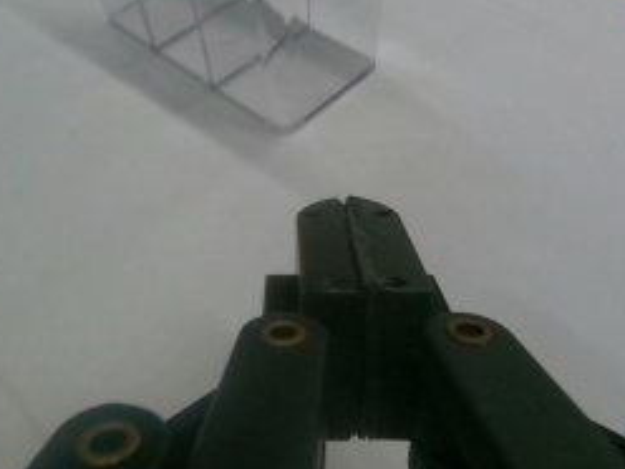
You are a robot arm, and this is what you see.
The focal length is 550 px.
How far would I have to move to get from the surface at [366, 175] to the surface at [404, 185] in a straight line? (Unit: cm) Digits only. 1.4
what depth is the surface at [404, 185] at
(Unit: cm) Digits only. 19.7
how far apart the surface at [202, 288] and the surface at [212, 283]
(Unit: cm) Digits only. 0.4
